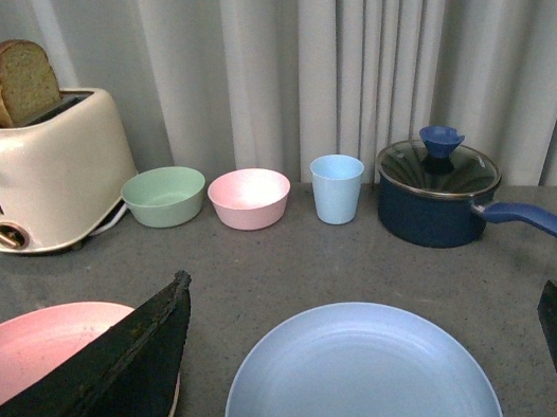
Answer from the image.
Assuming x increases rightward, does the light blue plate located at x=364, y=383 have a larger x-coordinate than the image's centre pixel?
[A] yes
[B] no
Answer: [A]
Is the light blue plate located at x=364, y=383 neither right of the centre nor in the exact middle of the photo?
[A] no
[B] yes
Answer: [A]
